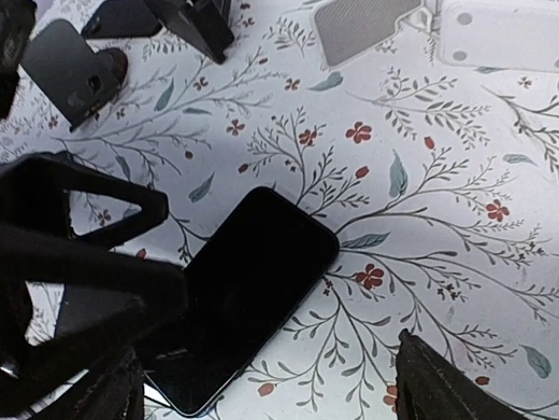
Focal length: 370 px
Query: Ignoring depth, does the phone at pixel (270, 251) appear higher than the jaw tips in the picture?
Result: Yes.
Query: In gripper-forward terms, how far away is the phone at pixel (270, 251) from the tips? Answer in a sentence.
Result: Measured along the approach axis, the fingertips are short of the phone by 117 millimetres.
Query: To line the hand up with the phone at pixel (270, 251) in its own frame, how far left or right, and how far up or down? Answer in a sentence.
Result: The in-plane displacement from the gripper axis to the phone at pixel (270, 251) amounts to 3 millimetres right and 50 millimetres down.
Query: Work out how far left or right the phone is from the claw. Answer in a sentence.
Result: For the fingers to line up with the phone, the hand should shift 3 millimetres right.
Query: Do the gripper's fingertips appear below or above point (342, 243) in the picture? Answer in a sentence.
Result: In the picture, the gripper's fingertips are below point (342, 243).
